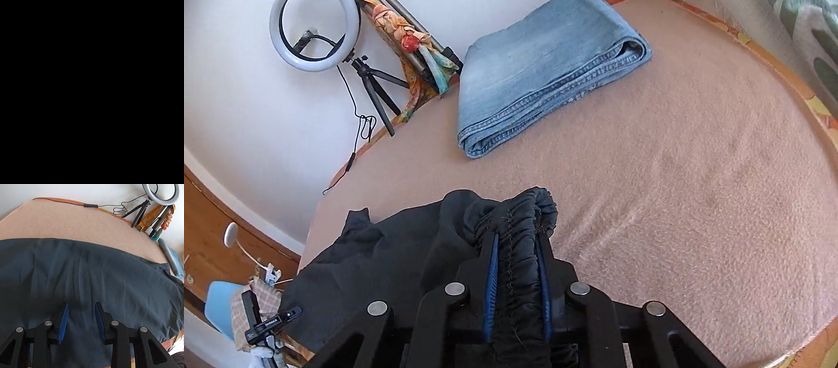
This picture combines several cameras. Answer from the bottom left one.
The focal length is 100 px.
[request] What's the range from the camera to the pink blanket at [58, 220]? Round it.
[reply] 24 cm
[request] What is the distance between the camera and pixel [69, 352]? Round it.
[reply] 8 cm
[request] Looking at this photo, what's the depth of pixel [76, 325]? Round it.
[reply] 10 cm
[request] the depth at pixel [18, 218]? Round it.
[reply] 20 cm
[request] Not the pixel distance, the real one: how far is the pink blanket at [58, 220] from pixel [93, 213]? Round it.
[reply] 19 cm
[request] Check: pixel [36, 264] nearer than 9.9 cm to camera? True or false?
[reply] False
